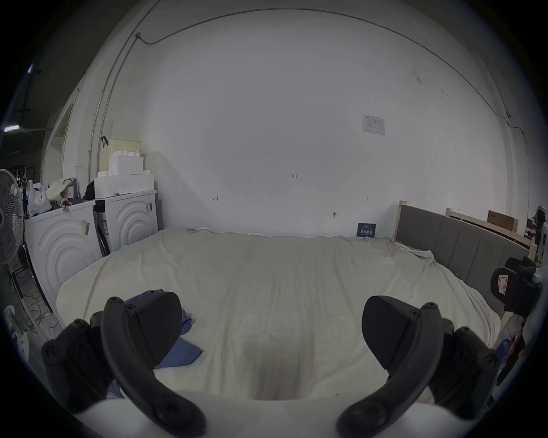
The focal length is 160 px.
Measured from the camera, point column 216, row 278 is 62 cm away.
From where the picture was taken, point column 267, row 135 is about 115 cm away.
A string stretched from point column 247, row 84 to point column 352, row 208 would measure 137 cm.
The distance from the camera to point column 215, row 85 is 106 cm.
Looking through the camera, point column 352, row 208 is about 121 cm away.
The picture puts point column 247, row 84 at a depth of 105 cm.
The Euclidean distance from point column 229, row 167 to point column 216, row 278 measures 91 cm.
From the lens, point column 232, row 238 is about 109 cm away.
